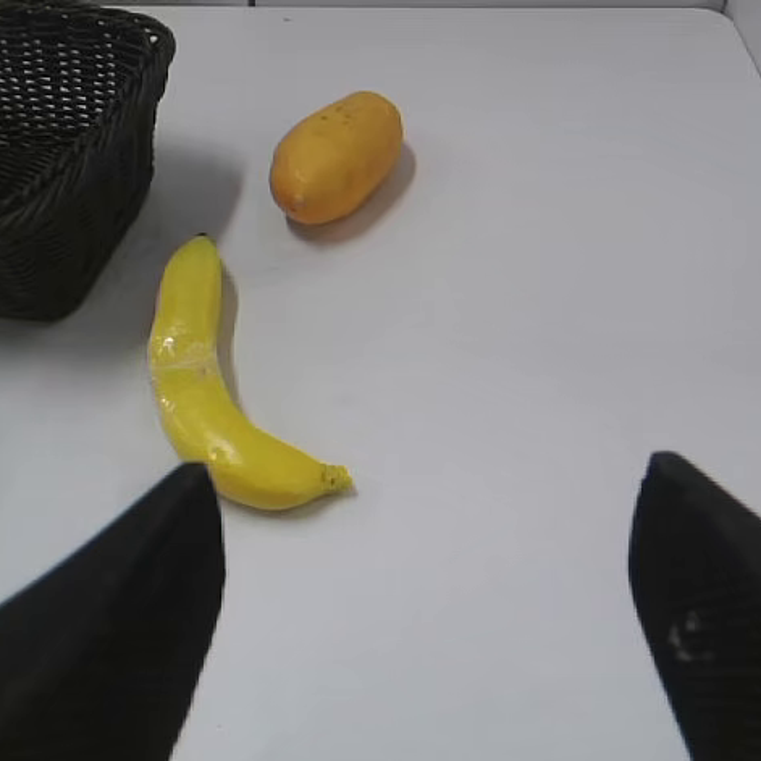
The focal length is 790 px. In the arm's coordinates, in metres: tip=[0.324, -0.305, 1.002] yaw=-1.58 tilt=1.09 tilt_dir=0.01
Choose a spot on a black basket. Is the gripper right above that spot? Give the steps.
Black basket: at (65, 194)
Spot straight below the gripper: below the image
Gap right in the image ≈ -0.156 m
Gap up in the image ≈ 0.216 m
Image right, in the arm's axes = (cos(yaw), sin(yaw)) = (cos(-1.58), sin(-1.58)) = (-0.009, -1.000)
Image up, in the arm's axes = (-sin(yaw), cos(yaw)) = (1.000, -0.009)
Move = gap right * image right + gap up * image up = -0.156 * (-0.009, -1.000) + 0.216 * (1.000, -0.009) = (0.217, 0.154) m
Target = tip + move = (0.324, -0.305) + (0.217, 0.154) = (0.541, -0.151) m
Distance to move = sqrt(0.217^2 + 0.154^2) = 0.266 m
Lined up (within 0.02 m)? 0.266 >= 0.02, so no
